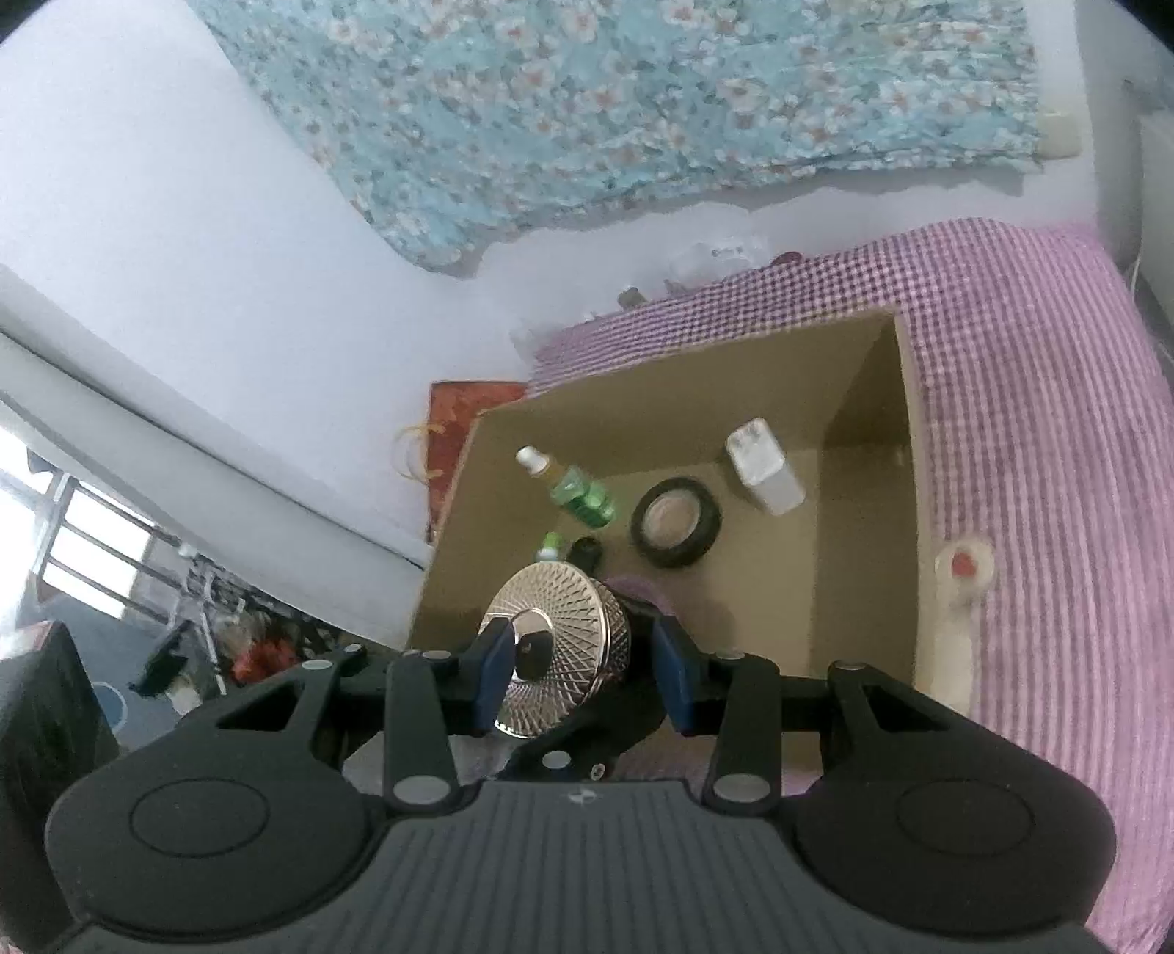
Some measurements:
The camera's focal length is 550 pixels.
Depth estimate for the purple checked cloth near (1043, 412), please.
(1) 24.3 cm
(2) 13.7 cm
Answer: 1
Verify: width of the white charger near (764, 474) > 2 cm?
(1) Yes
(2) No
Answer: 1
Is the white charger near (764, 474) nearer the camera than the jar near (558, 646), or is it the reverse?
(1) the white charger
(2) the jar
Answer: 2
